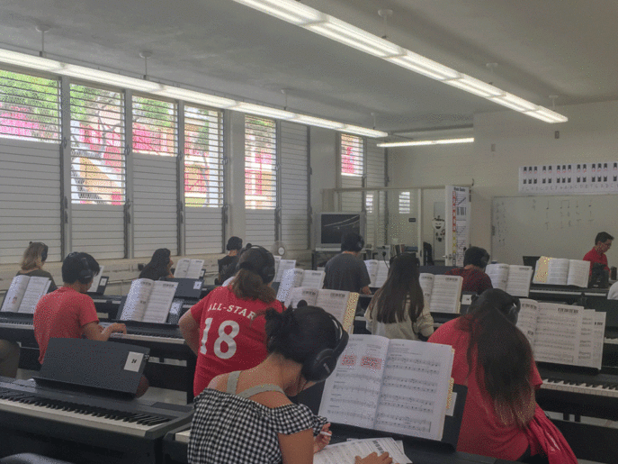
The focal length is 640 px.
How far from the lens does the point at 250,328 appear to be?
288 cm

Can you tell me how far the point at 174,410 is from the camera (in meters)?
2.56

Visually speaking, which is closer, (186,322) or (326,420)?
(326,420)

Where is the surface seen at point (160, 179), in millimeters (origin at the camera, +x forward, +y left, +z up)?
(9015, 2078, 729)

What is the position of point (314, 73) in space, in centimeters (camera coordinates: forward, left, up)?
(801, -7, 197)

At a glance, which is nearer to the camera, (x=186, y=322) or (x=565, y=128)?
(x=186, y=322)

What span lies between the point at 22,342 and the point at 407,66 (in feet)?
13.9

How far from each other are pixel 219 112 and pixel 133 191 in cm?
203

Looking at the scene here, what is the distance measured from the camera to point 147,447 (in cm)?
231

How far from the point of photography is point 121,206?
28.0 ft

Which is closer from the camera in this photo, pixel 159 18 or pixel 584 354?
pixel 584 354

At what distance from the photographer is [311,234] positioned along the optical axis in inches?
460

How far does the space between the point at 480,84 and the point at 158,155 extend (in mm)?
4514

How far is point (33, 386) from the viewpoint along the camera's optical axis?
9.68 feet

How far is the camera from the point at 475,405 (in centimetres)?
229

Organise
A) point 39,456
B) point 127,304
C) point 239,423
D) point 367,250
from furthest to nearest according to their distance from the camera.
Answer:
point 367,250 > point 127,304 > point 39,456 > point 239,423

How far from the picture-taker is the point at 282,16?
437cm

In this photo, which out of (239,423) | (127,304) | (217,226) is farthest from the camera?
(217,226)

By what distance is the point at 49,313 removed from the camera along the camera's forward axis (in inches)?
143

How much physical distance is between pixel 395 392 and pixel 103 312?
5127 millimetres

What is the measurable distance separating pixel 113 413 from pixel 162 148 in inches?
272

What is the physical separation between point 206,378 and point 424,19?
431cm

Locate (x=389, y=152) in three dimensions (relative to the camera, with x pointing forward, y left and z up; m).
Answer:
(14.02, -1.78, 1.73)
